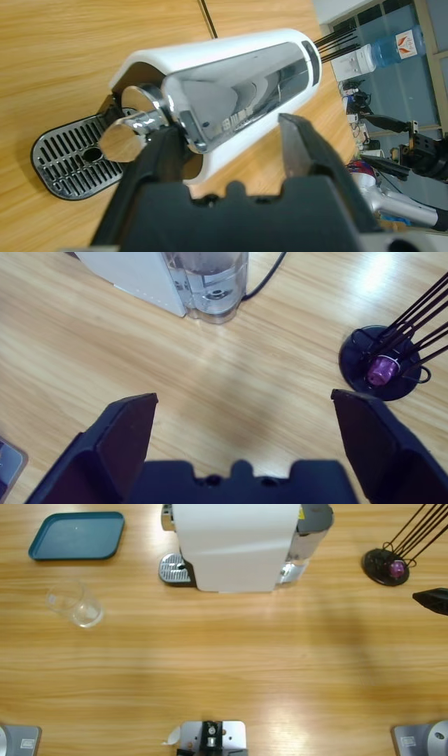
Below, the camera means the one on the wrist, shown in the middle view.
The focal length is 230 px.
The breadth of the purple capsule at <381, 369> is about 3.2 cm.
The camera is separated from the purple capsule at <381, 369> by 28.5 cm.
